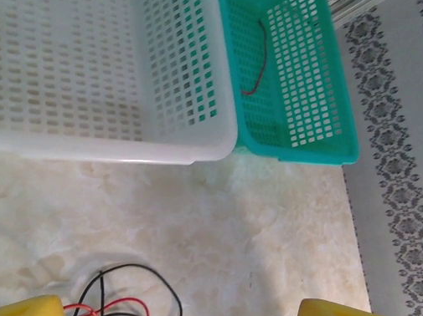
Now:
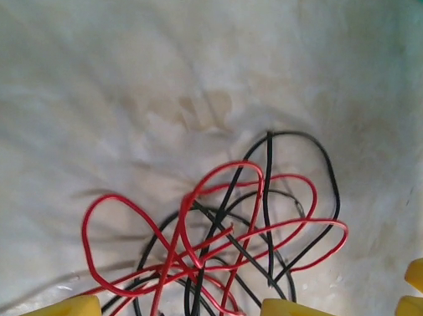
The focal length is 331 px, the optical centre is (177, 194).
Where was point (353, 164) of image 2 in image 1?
[186, 271]
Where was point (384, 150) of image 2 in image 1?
[213, 253]
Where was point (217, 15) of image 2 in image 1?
[39, 208]
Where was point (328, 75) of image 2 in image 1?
[143, 217]
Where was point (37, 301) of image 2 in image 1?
out of view
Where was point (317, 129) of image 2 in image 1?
[144, 256]
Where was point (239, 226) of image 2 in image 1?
out of view
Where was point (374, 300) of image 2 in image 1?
out of view
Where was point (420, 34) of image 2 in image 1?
[215, 168]
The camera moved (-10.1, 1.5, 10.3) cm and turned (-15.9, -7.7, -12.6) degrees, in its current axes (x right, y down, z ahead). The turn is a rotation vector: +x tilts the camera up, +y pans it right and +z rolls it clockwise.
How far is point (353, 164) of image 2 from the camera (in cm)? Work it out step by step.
In image 1: (186, 271)
Lens distortion: small
With the camera's turn undone = (186, 271) rotated by (15.9, 7.7, 12.6) degrees = (223, 184)
Shift in x = 223 - 353 = -130 px
Pixels from centre = 223 - 177 = 46 px
Depth = (focal length × move right - pixels from centre × move ahead) / shift = (331 × (-10.1) - 46 × 10.3) / (-130) = (-3343.1 - 473.8) / (-130) = -3816.9 / (-130) = 29.4 cm
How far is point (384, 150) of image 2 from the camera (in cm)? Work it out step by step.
In image 1: (213, 253)
Lens distortion: small
With the camera's turn undone = (213, 253) rotated by (15.9, 7.7, 12.6) degrees = (254, 173)
Shift in x = 254 - 384 = -130 px
Pixels from centre = 254 - 177 = 77 px
Depth = (focal length × move right - pixels from centre × move ahead) / shift = (331 × (-10.1) - 77 × 10.3) / (-130) = (-3343.1 - 793.1) / (-130) = -4136.2 / (-130) = 31.8 cm
